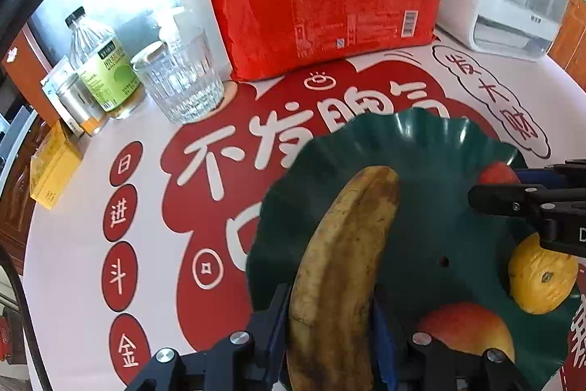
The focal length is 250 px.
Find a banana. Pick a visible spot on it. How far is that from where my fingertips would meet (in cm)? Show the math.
Where the fingertips would meet: pixel (325, 293), depth: about 13.1 cm
Banana: pixel (328, 361), depth: about 8.7 cm
Forward = object depth - fingertip depth = 8.7 - 13.1 = -4.4 cm
Right of the fingertips: about 0.1 cm
Down from the fingertips: about 1.7 cm
Total distance = sqrt(forward^2 + right^2 + down^2) = sqrt((-4.4)^2 + 0.1^2 + 1.7^2) = 4.7 cm
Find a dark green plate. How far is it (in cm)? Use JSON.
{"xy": [438, 157], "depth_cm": 17.5}
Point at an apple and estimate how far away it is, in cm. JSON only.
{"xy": [468, 328], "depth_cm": 8.9}
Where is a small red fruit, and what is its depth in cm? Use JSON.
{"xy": [497, 173], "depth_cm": 13.1}
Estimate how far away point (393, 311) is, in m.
0.09
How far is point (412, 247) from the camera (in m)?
0.15
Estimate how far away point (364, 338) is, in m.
0.10
